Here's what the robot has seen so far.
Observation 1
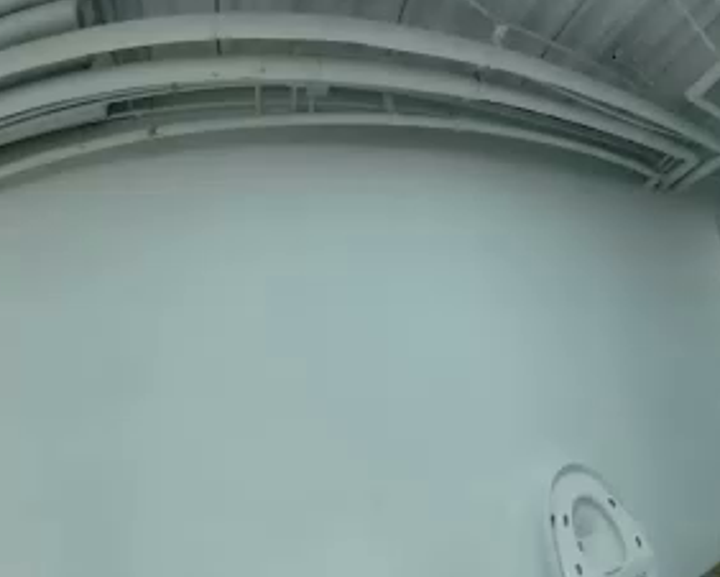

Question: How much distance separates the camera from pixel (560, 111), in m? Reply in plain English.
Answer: Relative to the camera, pixel (560, 111) sits at a depth of 1.65 metres.

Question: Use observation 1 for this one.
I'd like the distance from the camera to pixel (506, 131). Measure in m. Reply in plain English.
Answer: Pixel (506, 131) is at a depth of 1.78 metres.

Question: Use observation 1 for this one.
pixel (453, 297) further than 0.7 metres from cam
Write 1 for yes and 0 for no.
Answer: 1

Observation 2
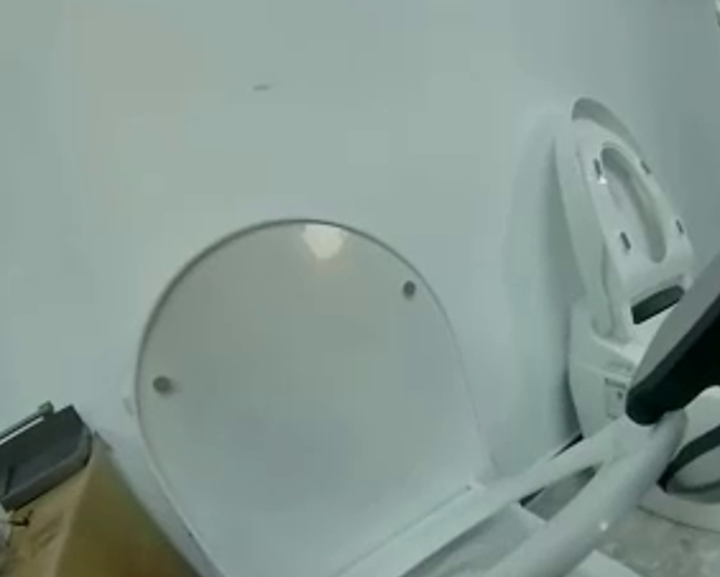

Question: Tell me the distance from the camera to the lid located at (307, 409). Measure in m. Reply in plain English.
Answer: From where the picture was taken, the lid located at (307, 409) is about 0.40 metres away.

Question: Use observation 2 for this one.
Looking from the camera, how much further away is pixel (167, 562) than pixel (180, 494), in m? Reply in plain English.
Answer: The extra depth of pixel (167, 562) over pixel (180, 494) is 0.10 metres.

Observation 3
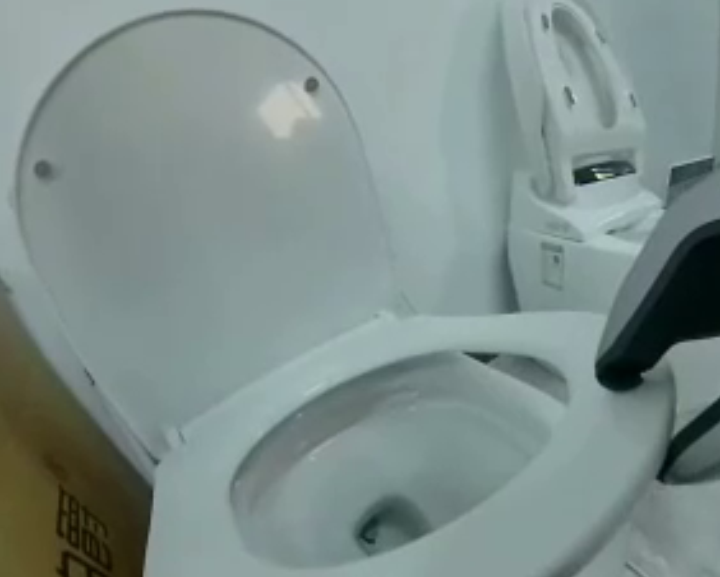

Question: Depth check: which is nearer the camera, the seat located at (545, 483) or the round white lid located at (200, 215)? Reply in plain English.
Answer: Looking at the seat located at (545, 483) and the round white lid located at (200, 215), the camera sits closer to the seat.

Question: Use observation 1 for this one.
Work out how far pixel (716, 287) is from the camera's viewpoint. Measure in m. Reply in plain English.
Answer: Pixel (716, 287) appears at a camera distance of 1.91 metres.

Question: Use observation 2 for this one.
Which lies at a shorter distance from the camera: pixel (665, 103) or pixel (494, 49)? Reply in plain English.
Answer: For pixel (665, 103) versus pixel (494, 49), closer to the camera is pixel (494, 49).

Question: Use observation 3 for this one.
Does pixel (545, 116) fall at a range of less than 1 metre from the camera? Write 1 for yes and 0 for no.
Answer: 1

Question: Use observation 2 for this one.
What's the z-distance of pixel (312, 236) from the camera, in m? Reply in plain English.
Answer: The distance between the lens and pixel (312, 236) is 0.42 metres.

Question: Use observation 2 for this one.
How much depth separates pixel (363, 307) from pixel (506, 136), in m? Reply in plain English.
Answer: From the viewpoint, pixel (506, 136) is farther than pixel (363, 307) by approximately 0.39 metres.

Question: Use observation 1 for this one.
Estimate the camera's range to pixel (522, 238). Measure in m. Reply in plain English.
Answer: The distance from the camera to pixel (522, 238) is 1.70 metres.

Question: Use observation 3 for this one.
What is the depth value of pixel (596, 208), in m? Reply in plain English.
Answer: Along the camera's viewing axis, pixel (596, 208) is 0.78 metres out.

